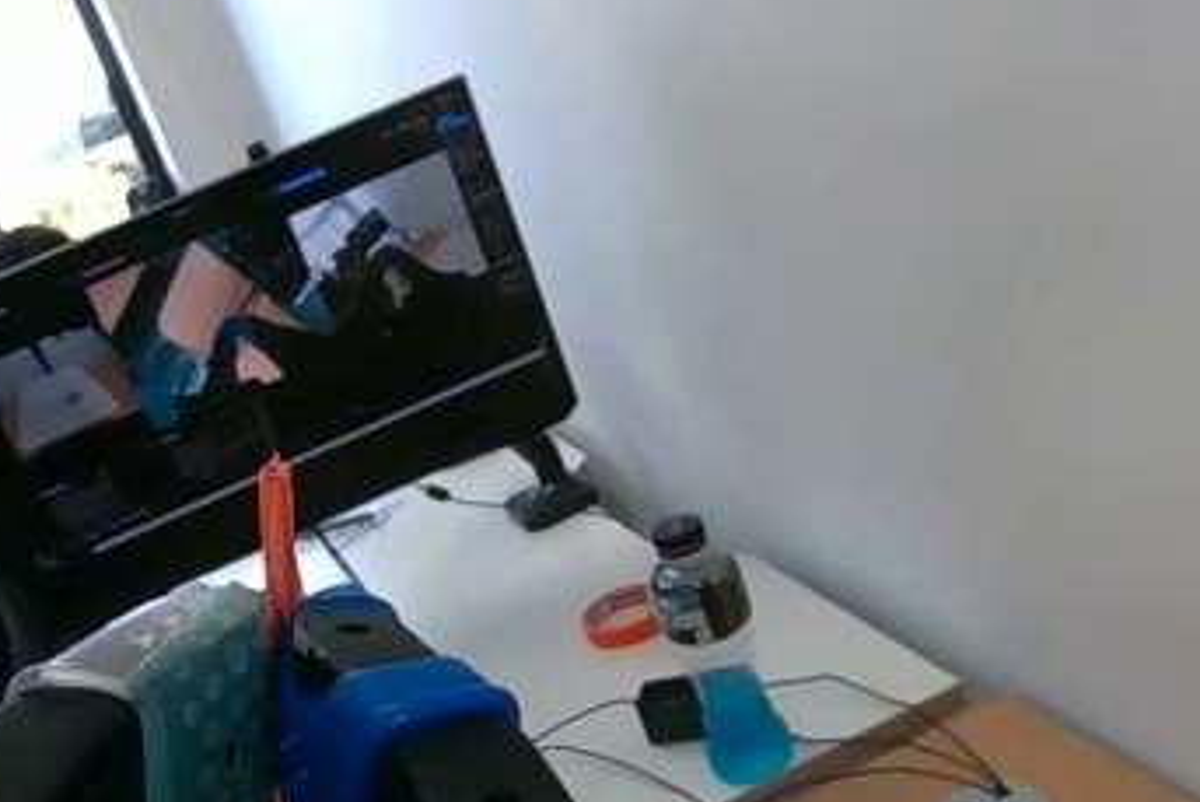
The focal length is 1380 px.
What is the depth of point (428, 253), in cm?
141.9
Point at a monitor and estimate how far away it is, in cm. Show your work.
Position in the image: (334, 309)
Opposite edges: (181, 199), (318, 521)
Apparent span = √((318 − 181)² + (521 − 199)²) = 350 px
Real span ≈ 36.2 cm
Depth = focal length × real span ÷ apparent span = 1380 × 36.2 ÷ 350 = 142.7 cm
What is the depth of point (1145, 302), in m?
0.77
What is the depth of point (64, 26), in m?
3.28
